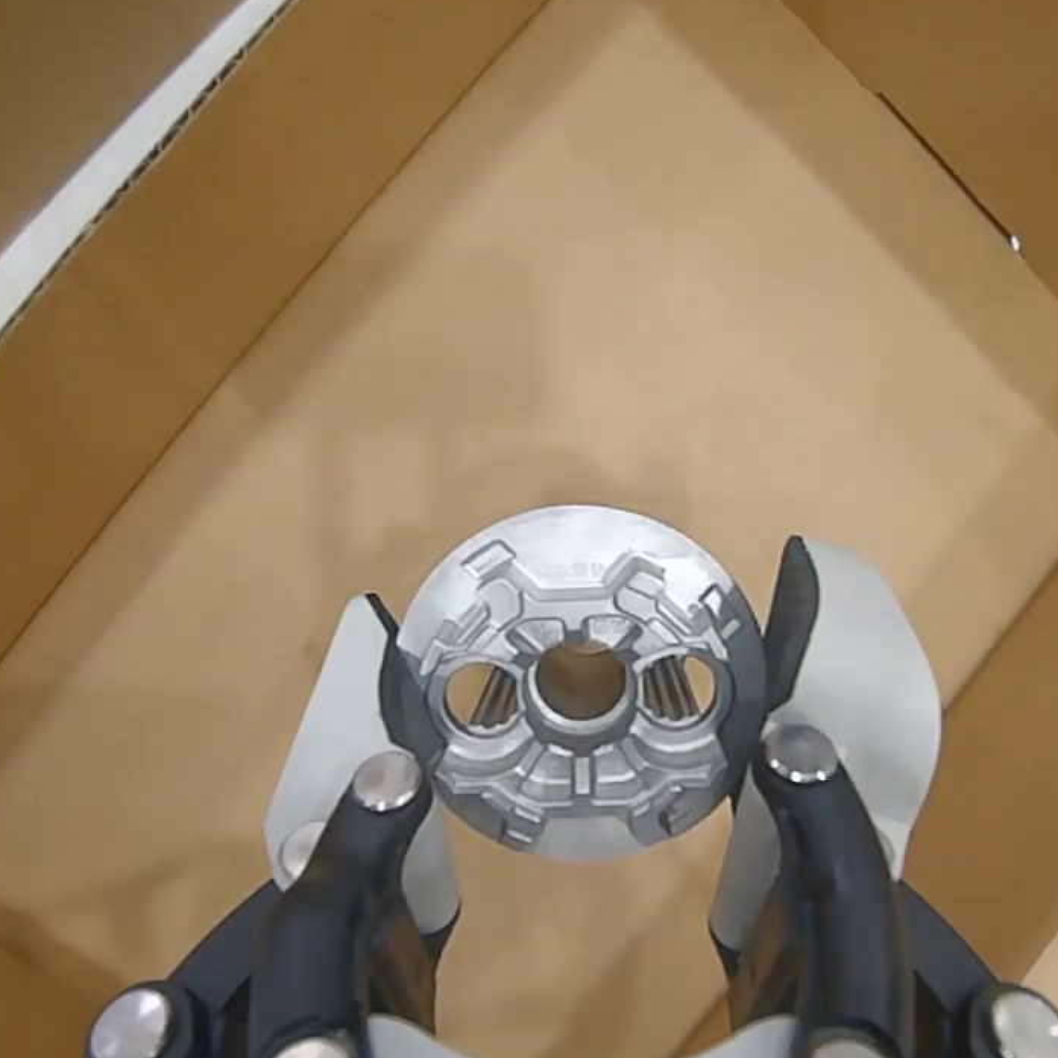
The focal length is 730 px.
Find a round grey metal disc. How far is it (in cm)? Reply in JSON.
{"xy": [577, 718], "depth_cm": 11.2}
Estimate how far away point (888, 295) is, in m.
0.205
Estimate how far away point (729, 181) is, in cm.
19.6
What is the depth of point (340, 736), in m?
0.096
